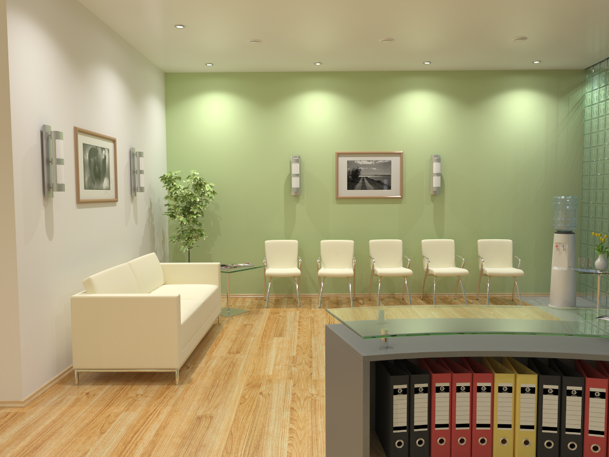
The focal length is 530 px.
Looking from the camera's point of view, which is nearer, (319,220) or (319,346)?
(319,346)

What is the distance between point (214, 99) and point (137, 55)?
1488 mm

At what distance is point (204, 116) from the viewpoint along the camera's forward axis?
7814mm

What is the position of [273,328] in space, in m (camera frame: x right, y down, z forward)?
(-0.36, 1.16, 6.15)

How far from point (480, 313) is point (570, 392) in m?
0.37

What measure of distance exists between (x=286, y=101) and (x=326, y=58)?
1034 mm

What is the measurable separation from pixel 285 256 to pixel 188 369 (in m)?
3.23

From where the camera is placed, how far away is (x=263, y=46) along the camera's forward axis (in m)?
6.40

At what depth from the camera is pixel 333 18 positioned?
539 centimetres

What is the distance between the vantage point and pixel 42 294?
13.8 ft

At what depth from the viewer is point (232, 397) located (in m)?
4.05

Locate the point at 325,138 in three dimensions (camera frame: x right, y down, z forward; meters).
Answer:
(0.30, -1.33, 7.82)

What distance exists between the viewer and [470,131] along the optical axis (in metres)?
7.79

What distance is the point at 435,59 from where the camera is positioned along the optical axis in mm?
7105

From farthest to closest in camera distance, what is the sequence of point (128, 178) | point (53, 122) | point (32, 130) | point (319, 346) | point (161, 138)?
point (161, 138)
point (128, 178)
point (319, 346)
point (53, 122)
point (32, 130)

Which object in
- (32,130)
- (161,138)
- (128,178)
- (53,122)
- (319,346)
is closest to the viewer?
(32,130)

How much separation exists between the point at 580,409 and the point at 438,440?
1.46 ft

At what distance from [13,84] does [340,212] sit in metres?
4.92

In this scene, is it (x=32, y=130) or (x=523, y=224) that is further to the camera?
(x=523, y=224)

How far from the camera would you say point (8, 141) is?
12.4 feet

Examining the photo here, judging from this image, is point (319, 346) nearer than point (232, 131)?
Yes

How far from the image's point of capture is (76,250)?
15.8ft

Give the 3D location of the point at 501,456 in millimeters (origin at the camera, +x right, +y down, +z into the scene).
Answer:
(630, 726, 1684)
